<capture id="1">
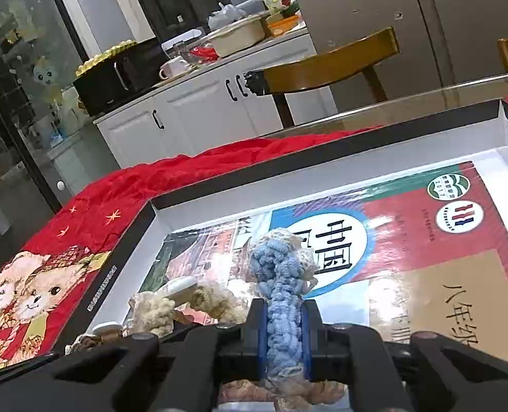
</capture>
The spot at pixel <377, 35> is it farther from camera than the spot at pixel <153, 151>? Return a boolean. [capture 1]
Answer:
false
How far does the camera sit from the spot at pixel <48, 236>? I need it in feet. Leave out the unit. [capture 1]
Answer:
1.9
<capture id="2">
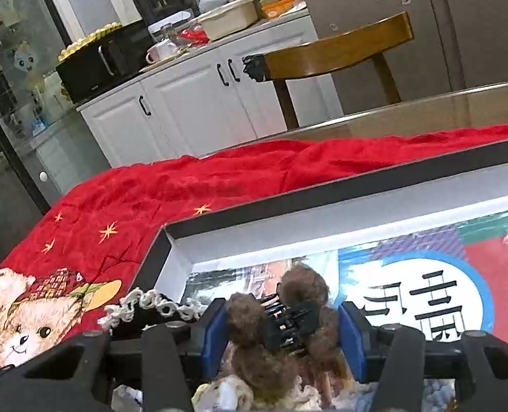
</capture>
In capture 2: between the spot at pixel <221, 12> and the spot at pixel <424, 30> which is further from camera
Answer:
spot at pixel <221, 12>
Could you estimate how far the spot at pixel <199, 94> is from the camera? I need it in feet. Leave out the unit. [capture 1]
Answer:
6.1
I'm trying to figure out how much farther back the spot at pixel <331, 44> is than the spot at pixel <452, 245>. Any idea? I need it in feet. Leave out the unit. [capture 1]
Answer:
3.4
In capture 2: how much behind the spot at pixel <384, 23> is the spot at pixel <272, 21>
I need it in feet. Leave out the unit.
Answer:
2.2
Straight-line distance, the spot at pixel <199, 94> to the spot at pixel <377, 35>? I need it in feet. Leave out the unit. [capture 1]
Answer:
3.7
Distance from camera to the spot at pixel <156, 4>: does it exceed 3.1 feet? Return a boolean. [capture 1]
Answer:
true
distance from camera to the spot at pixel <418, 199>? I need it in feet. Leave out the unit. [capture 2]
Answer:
0.7
